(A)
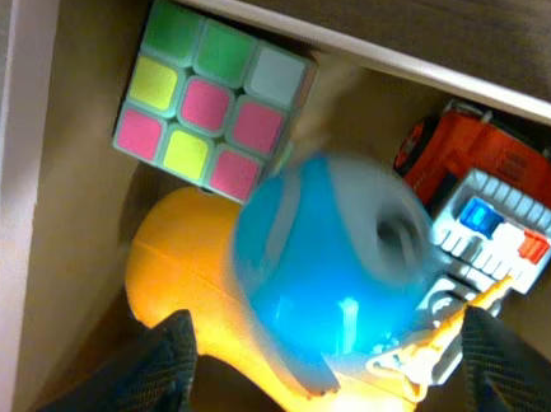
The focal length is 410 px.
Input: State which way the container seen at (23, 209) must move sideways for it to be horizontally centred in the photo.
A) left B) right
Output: B)
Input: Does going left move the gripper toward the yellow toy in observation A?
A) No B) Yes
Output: B)
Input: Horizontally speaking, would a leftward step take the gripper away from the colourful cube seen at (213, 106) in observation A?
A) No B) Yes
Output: A)
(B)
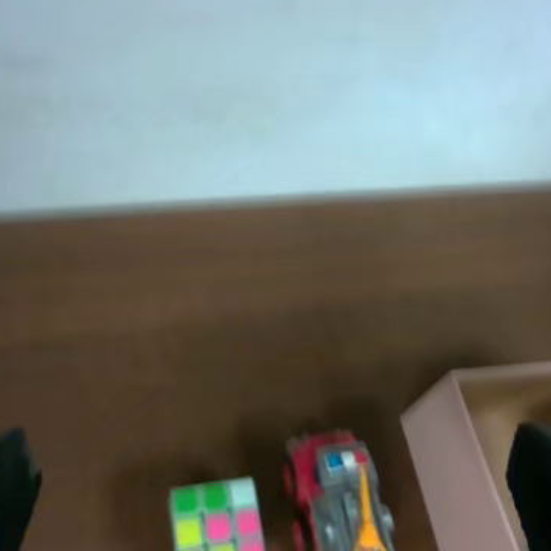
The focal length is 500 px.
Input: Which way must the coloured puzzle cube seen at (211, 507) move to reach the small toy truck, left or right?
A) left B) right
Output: B)
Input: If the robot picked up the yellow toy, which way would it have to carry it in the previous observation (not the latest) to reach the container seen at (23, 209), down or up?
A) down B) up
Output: B)
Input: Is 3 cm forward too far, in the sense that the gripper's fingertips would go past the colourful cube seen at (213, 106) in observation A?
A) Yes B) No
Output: B)
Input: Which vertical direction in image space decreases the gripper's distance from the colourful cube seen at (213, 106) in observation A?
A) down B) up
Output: B)
